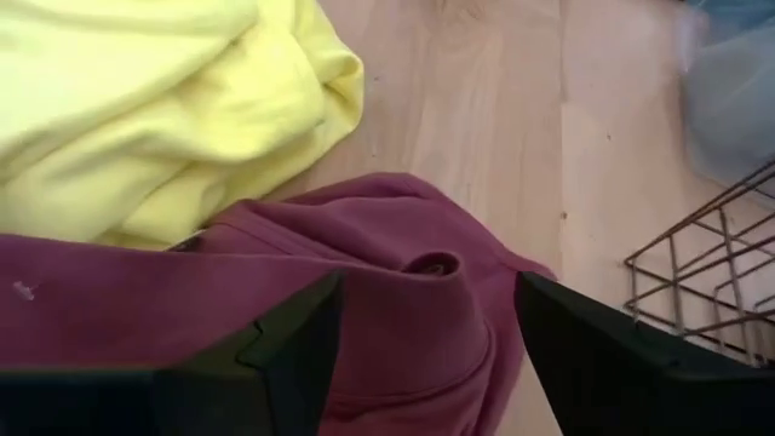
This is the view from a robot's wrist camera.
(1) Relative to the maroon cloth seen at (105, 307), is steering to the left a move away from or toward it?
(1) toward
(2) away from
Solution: 1
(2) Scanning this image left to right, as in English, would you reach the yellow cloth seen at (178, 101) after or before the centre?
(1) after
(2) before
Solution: 2
